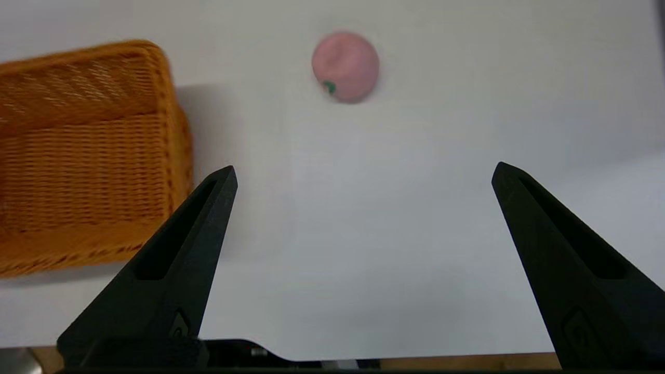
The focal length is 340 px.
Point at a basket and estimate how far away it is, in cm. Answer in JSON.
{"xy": [78, 150], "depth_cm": 38.2}
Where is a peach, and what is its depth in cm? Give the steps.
Position in the image: (345, 66)
Opposite edges: (319, 42), (373, 89)
Span in the image = sqrt((373 - 319)^2 + (89 - 42)^2) = 72 px
Actual span ≈ 7.3 cm
Depth = focal length * actual span / span in the image = 340 * 7.3 / 72 = 34.5 cm
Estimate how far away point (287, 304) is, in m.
0.348
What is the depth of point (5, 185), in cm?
38.3
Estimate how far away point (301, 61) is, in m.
0.376
